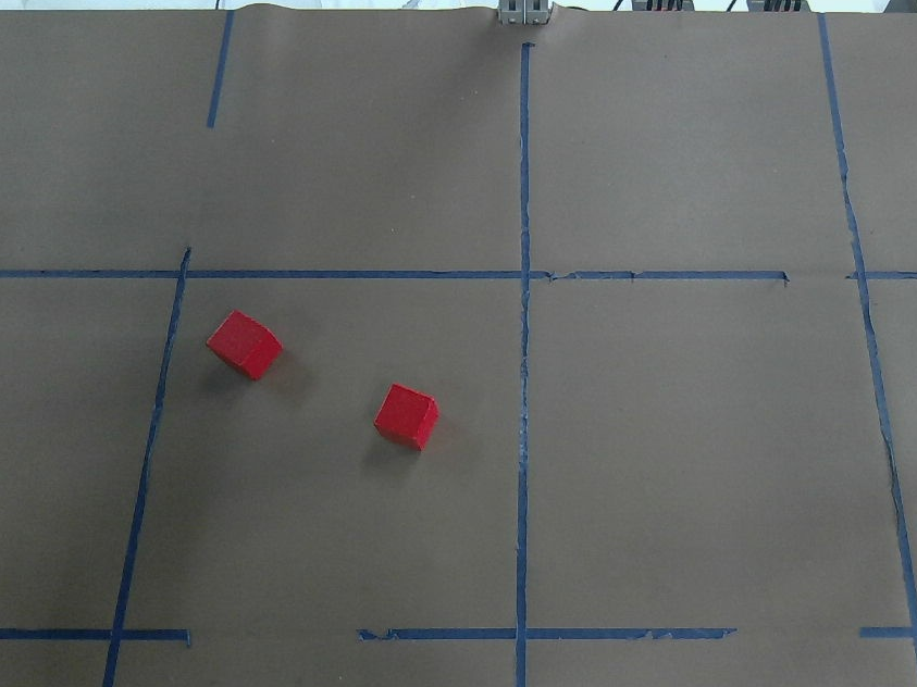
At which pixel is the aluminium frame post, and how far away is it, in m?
(523, 0), 0.991 m
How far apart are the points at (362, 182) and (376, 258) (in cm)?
11.0
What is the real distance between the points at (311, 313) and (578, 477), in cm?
36.2
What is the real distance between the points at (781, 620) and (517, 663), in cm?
26.8
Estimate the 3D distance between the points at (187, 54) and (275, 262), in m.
0.353
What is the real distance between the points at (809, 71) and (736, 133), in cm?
14.3
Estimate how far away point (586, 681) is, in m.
0.740
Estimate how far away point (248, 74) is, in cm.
99.0
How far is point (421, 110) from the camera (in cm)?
98.0
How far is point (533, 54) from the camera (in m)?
1.018
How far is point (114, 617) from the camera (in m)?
0.759
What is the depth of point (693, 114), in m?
0.980
